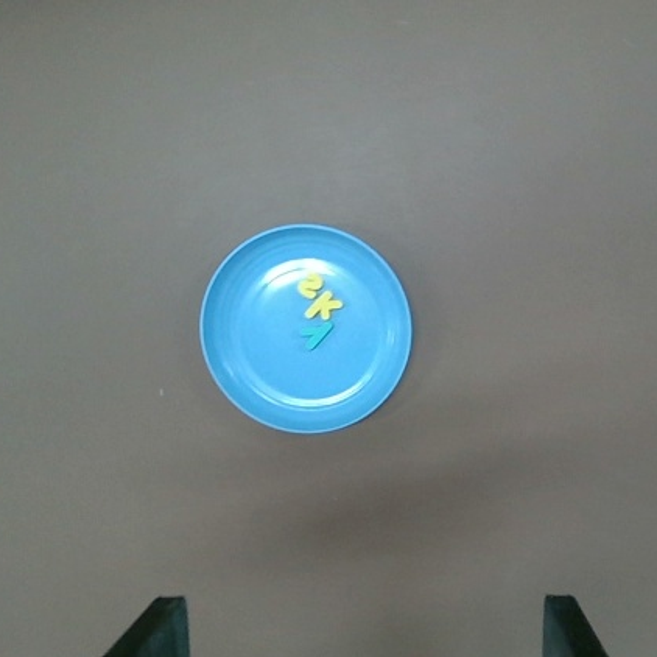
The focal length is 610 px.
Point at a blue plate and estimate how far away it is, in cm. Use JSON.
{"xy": [305, 319], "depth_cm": 58.5}
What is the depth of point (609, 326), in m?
0.614
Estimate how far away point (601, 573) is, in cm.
66.2
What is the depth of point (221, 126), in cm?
55.5
